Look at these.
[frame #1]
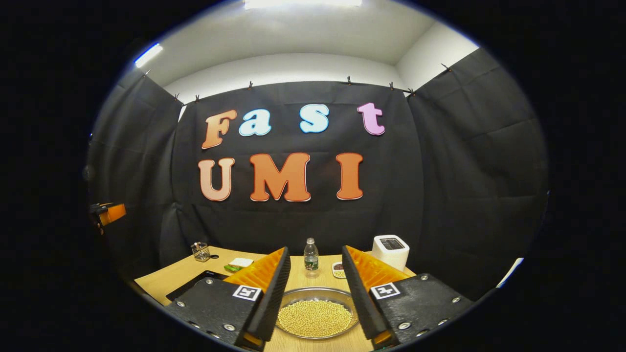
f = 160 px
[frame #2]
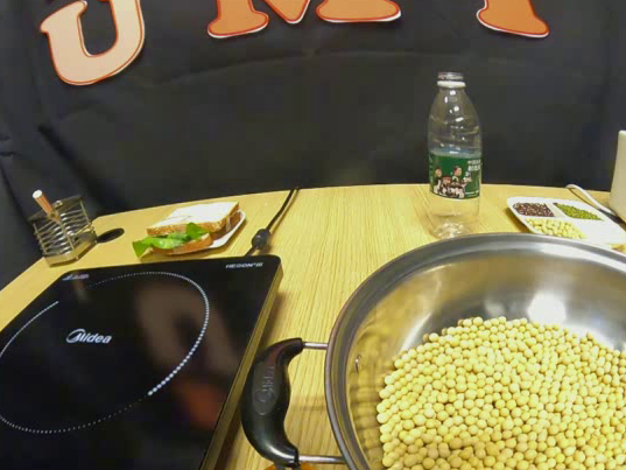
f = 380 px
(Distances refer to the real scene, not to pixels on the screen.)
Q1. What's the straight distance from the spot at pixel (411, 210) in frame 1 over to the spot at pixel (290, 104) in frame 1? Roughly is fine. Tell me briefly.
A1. Roughly 1226 mm in a straight line.

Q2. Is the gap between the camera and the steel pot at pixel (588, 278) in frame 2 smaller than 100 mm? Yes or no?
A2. No

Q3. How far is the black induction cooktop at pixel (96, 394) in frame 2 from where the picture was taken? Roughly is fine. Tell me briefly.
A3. Looks like 182 mm.

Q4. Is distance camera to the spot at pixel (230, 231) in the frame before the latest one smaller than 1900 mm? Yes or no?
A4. Yes

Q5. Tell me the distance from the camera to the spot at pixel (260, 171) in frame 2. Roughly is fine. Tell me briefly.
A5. Estimated at 774 mm.

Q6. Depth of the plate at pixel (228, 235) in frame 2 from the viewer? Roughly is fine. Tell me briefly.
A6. I'd say 506 mm.

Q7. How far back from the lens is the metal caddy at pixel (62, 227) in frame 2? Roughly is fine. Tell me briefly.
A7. Depth: 519 mm.

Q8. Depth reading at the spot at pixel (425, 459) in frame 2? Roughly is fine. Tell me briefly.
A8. 163 mm, roughly.

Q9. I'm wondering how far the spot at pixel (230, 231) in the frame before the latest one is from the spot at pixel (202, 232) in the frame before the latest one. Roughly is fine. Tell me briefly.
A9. Roughly 319 mm.

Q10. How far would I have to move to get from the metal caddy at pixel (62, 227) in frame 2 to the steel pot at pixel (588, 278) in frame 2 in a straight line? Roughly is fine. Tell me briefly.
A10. The distance is about 700 mm.

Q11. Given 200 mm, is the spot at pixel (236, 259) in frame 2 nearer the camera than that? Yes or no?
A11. No

